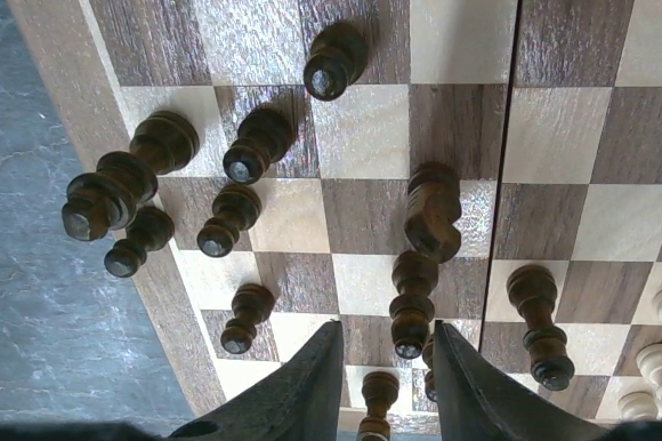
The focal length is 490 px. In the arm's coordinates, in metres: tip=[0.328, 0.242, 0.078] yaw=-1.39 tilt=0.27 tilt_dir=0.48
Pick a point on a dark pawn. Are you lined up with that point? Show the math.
Dark pawn: pixel (152, 225)
Where the gripper would land: (390, 305)
Gap right in the picture ~ -0.086 m
Gap up in the picture ~ 0.016 m
Picture right, in the arm's axes = (cos(yaw), sin(yaw)) = (cos(-1.39), sin(-1.39)) = (0.180, -0.984)
Picture up, in the arm's axes = (-sin(yaw), cos(yaw)) = (0.984, 0.180)
Move = gap right * picture right + gap up * picture up = -0.086 * (0.180, -0.984) + 0.016 * (0.984, 0.180) = (0.000, 0.088) m
New position = tip + move = (0.328, 0.242) + (0.000, 0.088) = (0.328, 0.330) m
Distance to move = sqrt(0.000**2 + 0.088**2) = 0.088 m
Lined up (within 0.02 m)? 0.088 >= 0.02, so no
